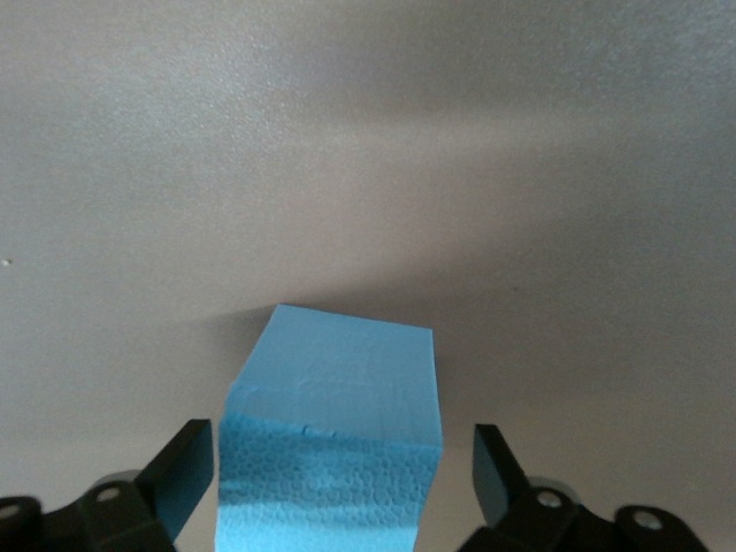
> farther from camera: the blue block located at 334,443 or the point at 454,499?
point at 454,499
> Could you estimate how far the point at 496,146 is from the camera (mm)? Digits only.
132
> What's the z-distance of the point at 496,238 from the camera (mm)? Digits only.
144
